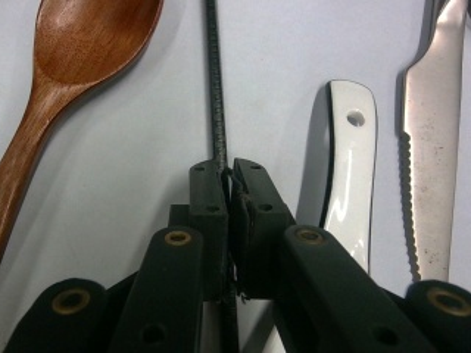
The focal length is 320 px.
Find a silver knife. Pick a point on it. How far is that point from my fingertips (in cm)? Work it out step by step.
Where the fingertips would meet: at (221, 198), depth ≈ 11.4 cm
Silver knife: at (433, 147), depth ≈ 11.4 cm
Forward = object depth − fingertip depth = 11.4 − 11.4 = 0.0 cm
Right of the fingertips ≈ 7.7 cm
Down from the fingertips ≈ -1.8 cm
Total distance = √(forward² + right² + down²) = √(0.0² + 7.7² + (-1.8)²) = 7.9 cm
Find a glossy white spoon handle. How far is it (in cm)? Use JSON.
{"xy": [348, 161], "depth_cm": 10.2}
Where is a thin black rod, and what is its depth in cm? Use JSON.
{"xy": [215, 88], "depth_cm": 11.7}
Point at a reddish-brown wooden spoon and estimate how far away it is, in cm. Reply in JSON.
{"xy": [40, 111], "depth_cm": 10.4}
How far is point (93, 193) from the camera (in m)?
0.110
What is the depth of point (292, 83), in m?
0.120
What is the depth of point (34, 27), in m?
0.111
